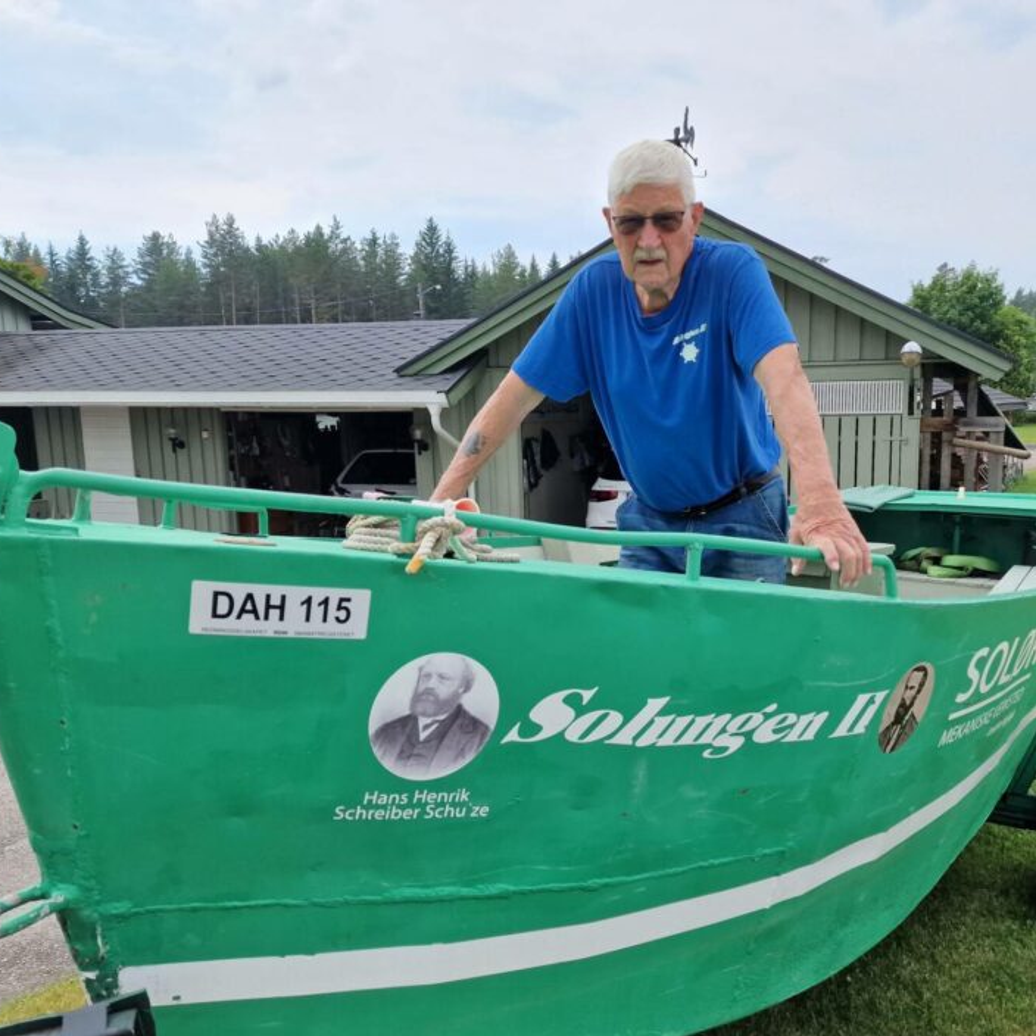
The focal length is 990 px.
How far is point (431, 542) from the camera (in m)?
1.825
